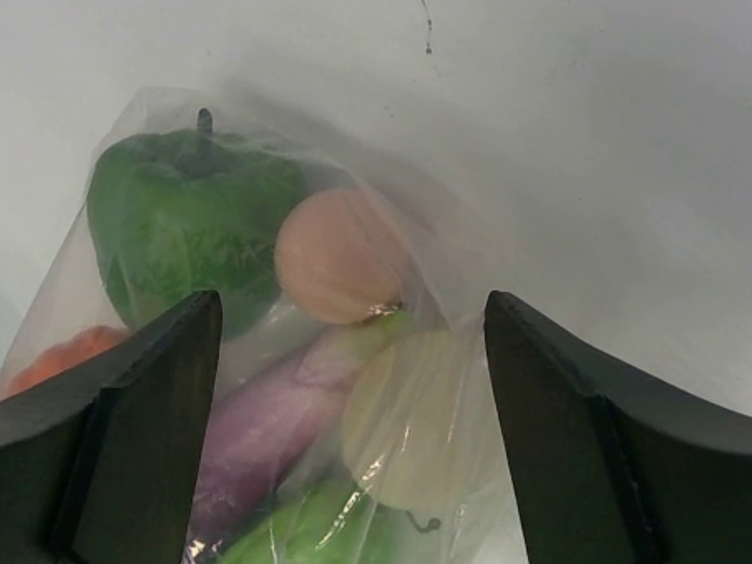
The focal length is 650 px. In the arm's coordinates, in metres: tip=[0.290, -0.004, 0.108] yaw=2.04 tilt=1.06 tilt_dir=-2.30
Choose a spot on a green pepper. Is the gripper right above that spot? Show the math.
Green pepper: at (316, 558)
Where the gripper would land: (502, 298)
Error right in the picture ≈ -0.054 m
Error up in the picture ≈ -0.089 m
Picture right, in the arm's axes = (cos(yaw), sin(yaw)) = (cos(2.04), sin(2.04)) = (-0.452, 0.892)
Picture up, in the arm's axes = (-sin(yaw), cos(yaw)) = (-0.892, -0.452)
Move = error right × picture right + error up × picture up = -0.054 × (-0.452, 0.892) + (-0.089) × (-0.892, -0.452) = (0.104, -0.008) m
Target = tip + move = (0.290, -0.004) + (0.104, -0.008) = (0.394, -0.012) m
Distance to move = √(0.104² + (-0.008)²) = 0.104 m
Lined up (within 0.02 m)? 0.104 ≥ 0.02, so no
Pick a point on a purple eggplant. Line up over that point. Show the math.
Purple eggplant: at (269, 420)
Where the gripper would land: (502, 298)
Error right in the picture ≈ -0.074 m
Error up in the picture ≈ -0.044 m
Picture right, in the arm's axes = (cos(yaw), sin(yaw)) = (cos(2.04), sin(2.04)) = (-0.452, 0.892)
Picture up, in the arm's axes = (-sin(yaw), cos(yaw)) = (-0.892, -0.452)
Move = error right × picture right + error up × picture up = -0.074 × (-0.452, 0.892) + (-0.044) × (-0.892, -0.452) = (0.073, -0.046) m
Target = tip + move = (0.290, -0.004) + (0.073, -0.046) = (0.363, -0.050) m
Distance to move = √(0.073² + (-0.046)²) = 0.086 m
Lined up before the move (within 0.02 m)? 0.086 ≥ 0.02, so no
